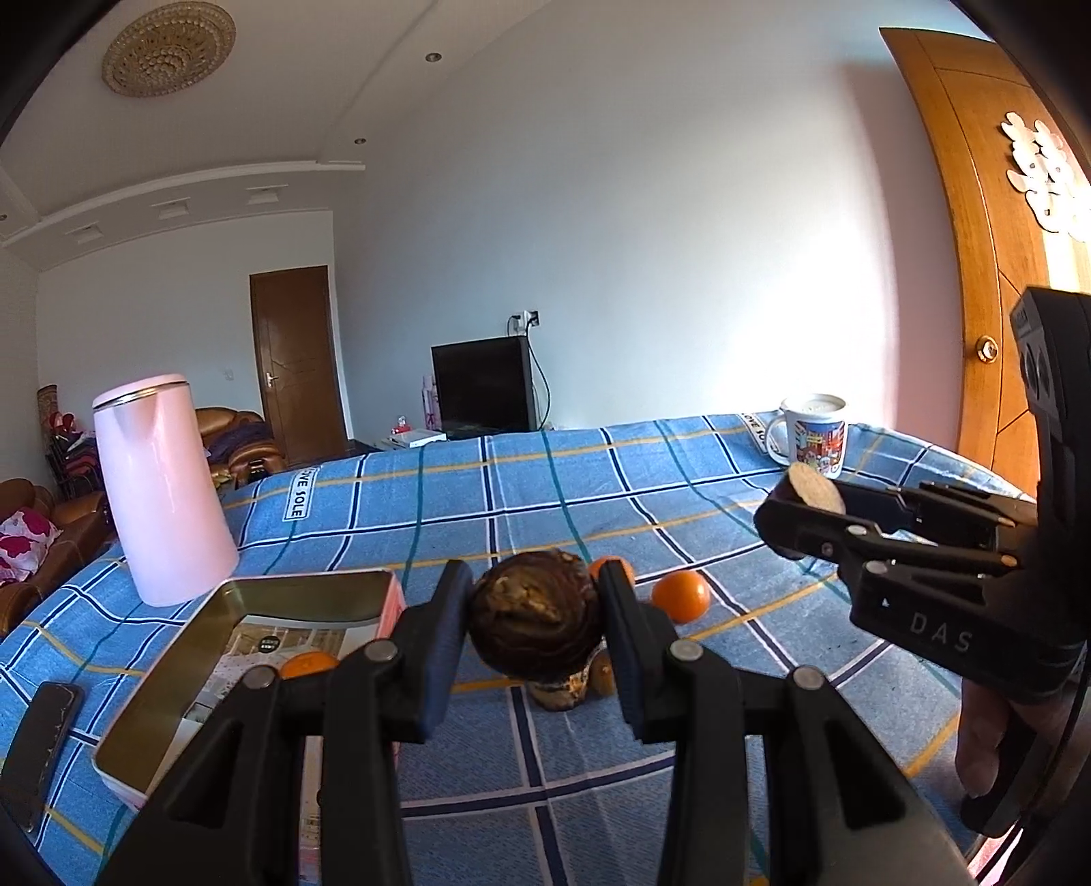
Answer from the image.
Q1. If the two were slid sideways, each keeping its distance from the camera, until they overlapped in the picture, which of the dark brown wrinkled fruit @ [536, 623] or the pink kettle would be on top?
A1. the dark brown wrinkled fruit

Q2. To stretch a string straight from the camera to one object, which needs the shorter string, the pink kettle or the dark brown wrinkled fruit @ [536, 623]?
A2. the dark brown wrinkled fruit

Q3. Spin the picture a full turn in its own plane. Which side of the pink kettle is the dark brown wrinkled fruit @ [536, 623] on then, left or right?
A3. right

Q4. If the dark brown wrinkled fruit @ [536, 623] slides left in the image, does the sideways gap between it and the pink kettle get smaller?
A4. yes

